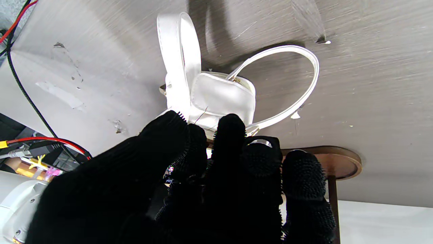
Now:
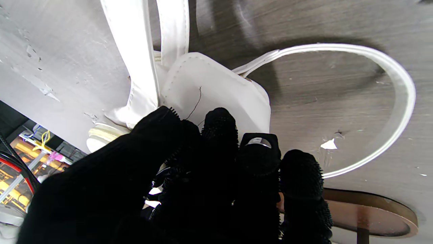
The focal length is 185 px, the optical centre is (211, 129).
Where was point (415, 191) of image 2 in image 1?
[351, 138]
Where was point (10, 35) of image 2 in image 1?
[61, 65]
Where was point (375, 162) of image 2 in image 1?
[323, 122]
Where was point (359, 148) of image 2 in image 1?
[312, 114]
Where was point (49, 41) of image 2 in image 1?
[98, 67]
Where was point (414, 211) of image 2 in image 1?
[357, 153]
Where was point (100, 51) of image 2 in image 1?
[140, 71]
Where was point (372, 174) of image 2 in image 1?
[325, 131]
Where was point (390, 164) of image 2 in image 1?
[331, 122]
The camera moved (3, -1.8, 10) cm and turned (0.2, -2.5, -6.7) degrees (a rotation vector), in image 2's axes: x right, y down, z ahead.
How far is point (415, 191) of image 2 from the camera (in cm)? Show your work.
Match in image 1: (351, 138)
Lens distortion: too large to triangulate
Estimated depth ≈ 17.2 cm
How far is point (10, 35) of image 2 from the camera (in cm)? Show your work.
Match in image 1: (61, 65)
Lens distortion: too large to triangulate
Estimated depth ≈ 24.6 cm
